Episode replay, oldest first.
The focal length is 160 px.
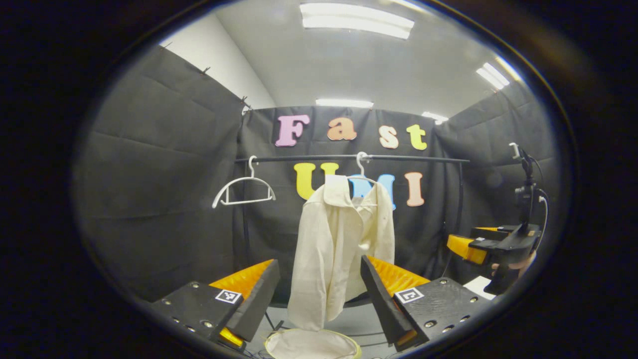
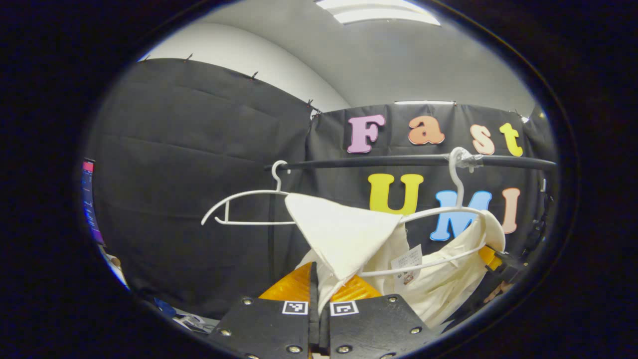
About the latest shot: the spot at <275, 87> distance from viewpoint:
1125 mm
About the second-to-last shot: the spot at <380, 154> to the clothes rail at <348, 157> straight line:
614 mm
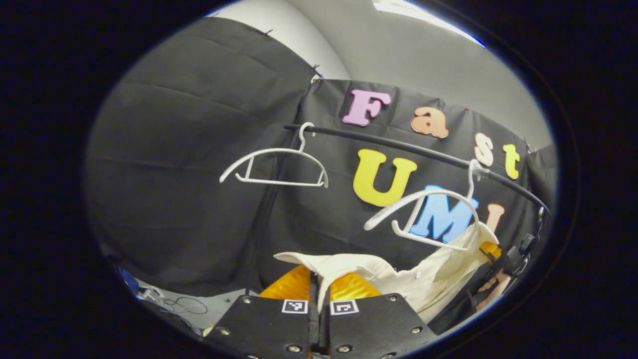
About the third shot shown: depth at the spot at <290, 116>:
1070 mm
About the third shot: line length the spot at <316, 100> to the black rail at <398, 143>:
1076 mm
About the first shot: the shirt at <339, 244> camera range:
473 mm
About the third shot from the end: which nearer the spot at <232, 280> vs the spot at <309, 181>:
The spot at <232, 280>
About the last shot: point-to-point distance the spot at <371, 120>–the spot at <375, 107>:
130 mm
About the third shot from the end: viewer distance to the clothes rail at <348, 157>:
588 mm
